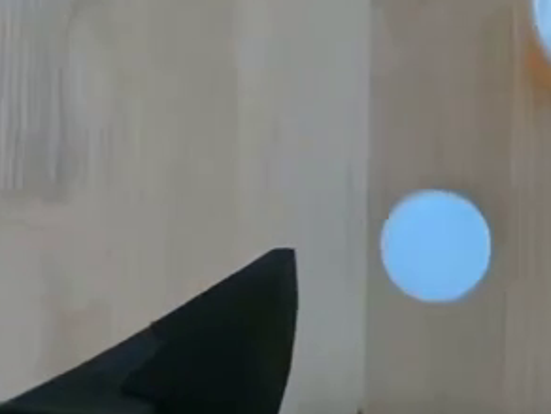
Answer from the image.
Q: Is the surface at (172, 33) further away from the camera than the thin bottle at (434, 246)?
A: Yes
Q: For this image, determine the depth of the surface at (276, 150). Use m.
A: Roughly 0.213 metres
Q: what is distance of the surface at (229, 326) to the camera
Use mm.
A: Roughly 79 millimetres
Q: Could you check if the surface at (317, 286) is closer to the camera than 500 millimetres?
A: Yes
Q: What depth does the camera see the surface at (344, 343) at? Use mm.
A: Roughly 211 millimetres
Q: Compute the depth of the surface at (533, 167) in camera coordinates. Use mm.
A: Roughly 187 millimetres
